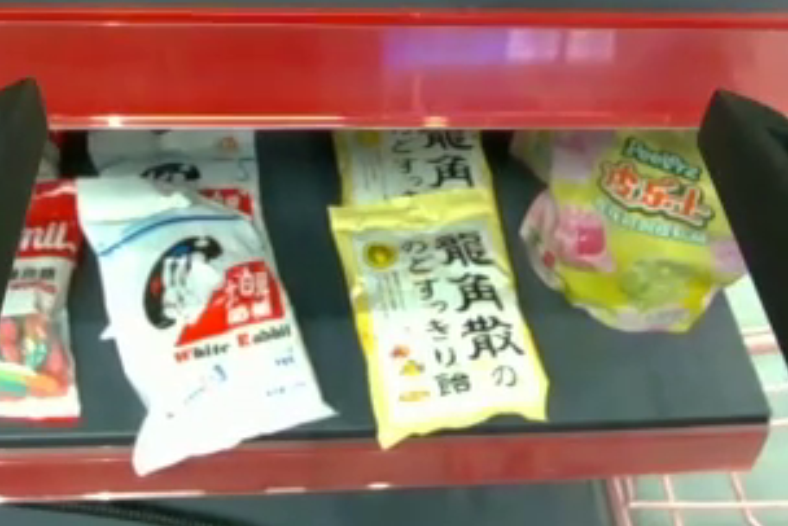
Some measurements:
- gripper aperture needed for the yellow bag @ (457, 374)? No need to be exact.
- About 12 centimetres
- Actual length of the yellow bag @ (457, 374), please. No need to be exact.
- About 18 centimetres
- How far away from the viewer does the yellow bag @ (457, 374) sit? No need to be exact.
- About 59 centimetres
